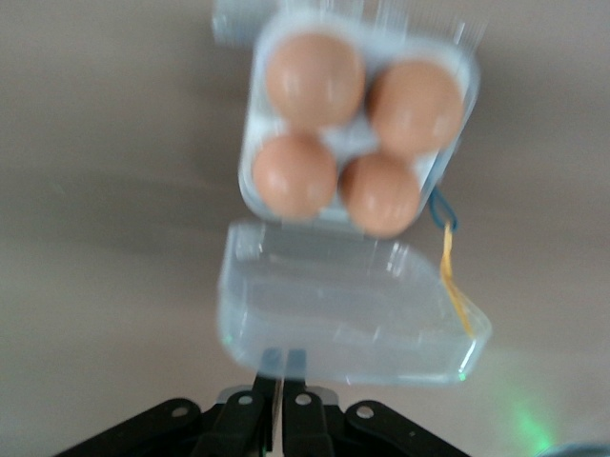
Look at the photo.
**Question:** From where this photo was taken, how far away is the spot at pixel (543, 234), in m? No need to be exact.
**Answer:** 0.28m.

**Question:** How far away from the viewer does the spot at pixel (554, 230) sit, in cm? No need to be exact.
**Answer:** 28cm.

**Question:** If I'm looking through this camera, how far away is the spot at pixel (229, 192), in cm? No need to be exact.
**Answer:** 24cm.

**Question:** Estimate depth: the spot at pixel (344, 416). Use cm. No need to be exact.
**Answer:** 11cm.

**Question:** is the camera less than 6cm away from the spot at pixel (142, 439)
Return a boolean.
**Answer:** False

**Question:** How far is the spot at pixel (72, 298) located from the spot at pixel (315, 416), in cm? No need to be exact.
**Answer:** 25cm.

